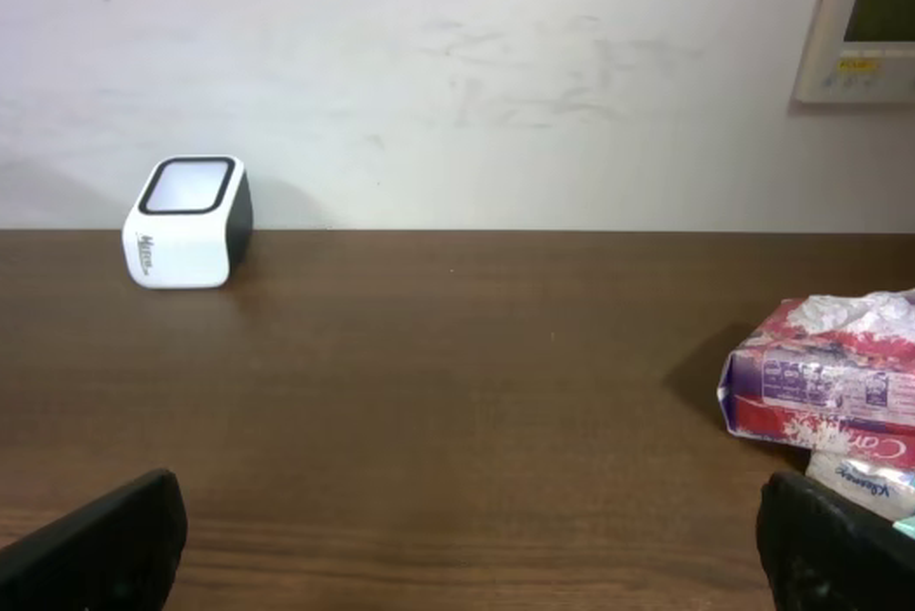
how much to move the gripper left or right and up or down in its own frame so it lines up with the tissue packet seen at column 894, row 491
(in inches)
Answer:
In the gripper frame, pointing the fingers straight at the tissue packet seen at column 894, row 491 calls for a shift of 8.5 inches to the right and 5.3 inches down.
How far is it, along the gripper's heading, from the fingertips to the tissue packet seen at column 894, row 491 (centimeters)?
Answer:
Moving straight along its axis, the tool tip reaches the level of the tissue packet seen at column 894, row 491 after 14.5 centimeters.
